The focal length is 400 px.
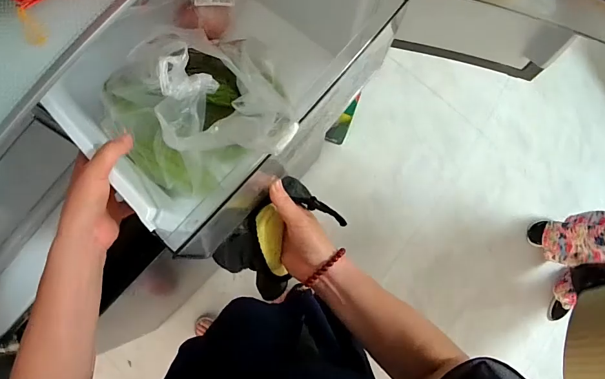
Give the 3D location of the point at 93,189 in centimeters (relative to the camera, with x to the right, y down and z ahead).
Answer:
(-18.9, 0.2, 32.8)

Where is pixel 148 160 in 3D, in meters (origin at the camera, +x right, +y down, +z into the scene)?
(-0.194, -0.036, 0.477)

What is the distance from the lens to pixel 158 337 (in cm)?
132.3

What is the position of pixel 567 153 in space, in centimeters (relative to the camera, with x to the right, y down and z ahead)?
(131.2, -13.4, 161.2)

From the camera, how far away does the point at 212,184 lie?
462 mm

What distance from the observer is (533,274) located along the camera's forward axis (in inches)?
58.14

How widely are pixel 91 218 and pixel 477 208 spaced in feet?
4.780

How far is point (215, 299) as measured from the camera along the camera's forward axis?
147.9cm

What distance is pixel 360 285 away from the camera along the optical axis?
450 millimetres

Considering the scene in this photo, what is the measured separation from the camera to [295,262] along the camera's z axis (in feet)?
1.585

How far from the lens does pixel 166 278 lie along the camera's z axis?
134.8 cm

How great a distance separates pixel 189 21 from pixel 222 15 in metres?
0.049

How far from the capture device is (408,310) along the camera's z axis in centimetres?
43.0

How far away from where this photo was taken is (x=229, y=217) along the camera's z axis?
470mm
